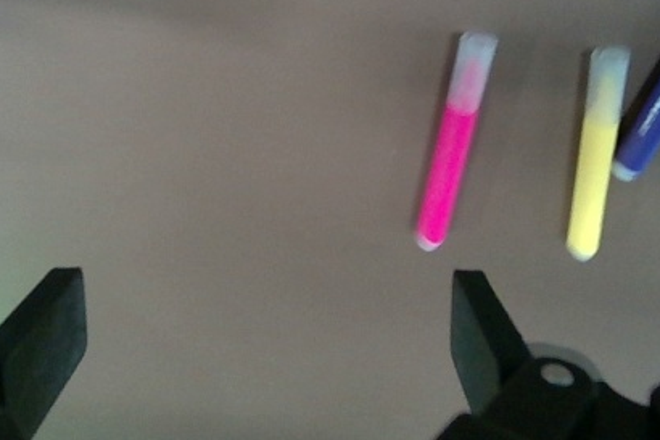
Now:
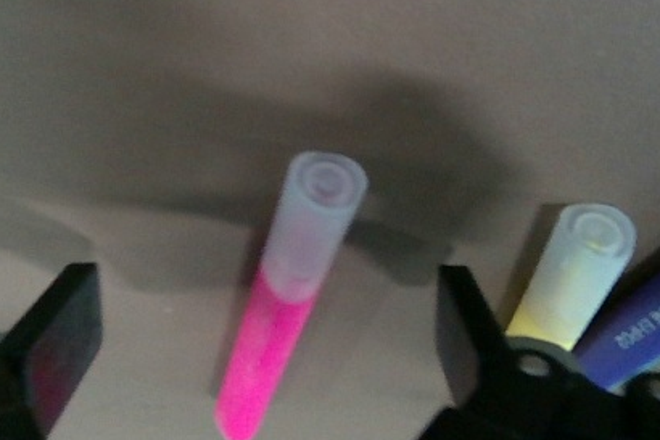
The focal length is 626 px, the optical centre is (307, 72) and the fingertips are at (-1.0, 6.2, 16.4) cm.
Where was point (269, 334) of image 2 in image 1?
[454, 140]
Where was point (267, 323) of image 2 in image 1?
[453, 132]
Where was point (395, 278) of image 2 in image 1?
[519, 95]
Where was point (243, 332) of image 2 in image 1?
[439, 141]
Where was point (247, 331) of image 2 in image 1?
[441, 140]
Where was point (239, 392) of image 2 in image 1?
[442, 189]
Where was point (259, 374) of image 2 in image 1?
[449, 174]
